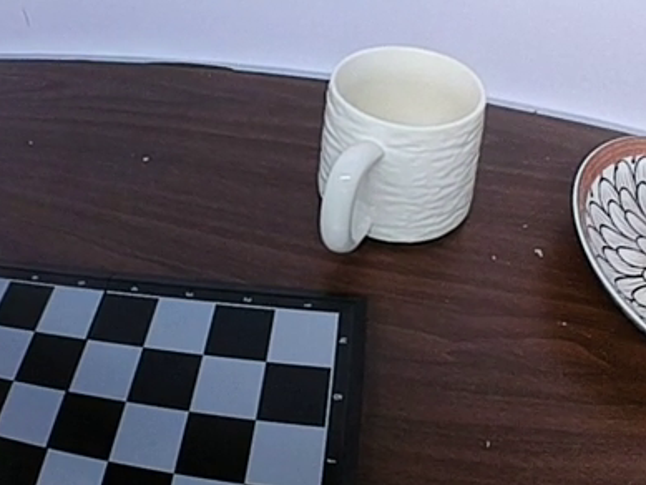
**Question:** Find the depth of the ribbed mug at pixel (x=406, y=150). Give it in inches.
**Answer:** 11.5 inches

**Question:** Check whether the patterned saucer at pixel (x=621, y=241) lies at a greater depth than the surface at (x=430, y=482). Reply YES or NO.
**Answer:** YES

**Question:** Which object has the greater depth, the surface at (x=45, y=105) or the surface at (x=585, y=439)?
**Answer:** the surface at (x=45, y=105)

**Question:** What's the z-distance of the surface at (x=575, y=70) from the camera in inches?
**Answer:** 17.6 inches

**Question:** What distance separates the surface at (x=349, y=9) from the camera in inches?
**Answer:** 17.9 inches

